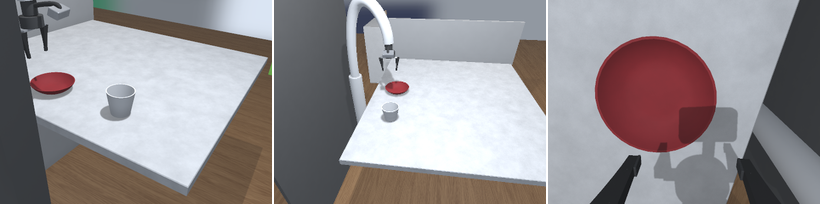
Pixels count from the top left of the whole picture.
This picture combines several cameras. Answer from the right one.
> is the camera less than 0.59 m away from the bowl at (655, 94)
yes
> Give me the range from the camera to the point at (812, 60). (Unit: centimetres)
74.9
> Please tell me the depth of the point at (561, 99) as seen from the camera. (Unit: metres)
0.284
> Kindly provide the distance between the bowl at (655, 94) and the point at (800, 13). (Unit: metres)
0.927
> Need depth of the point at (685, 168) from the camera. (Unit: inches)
12.5
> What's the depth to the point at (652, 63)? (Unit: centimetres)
26.1
